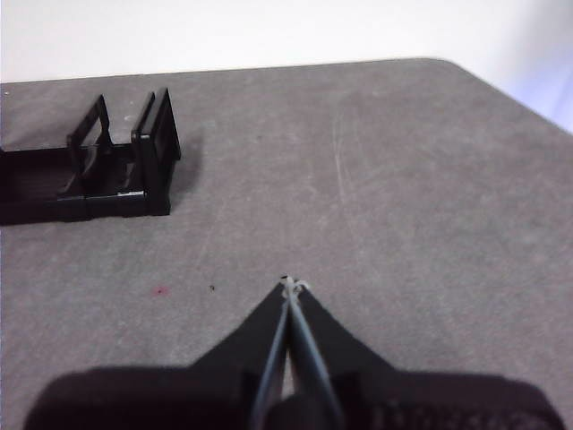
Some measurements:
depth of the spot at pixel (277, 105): 574 mm.
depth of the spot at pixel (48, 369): 238 mm.
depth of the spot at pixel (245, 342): 89 mm.
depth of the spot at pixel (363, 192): 388 mm.
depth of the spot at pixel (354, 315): 268 mm.
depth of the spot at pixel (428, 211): 360 mm.
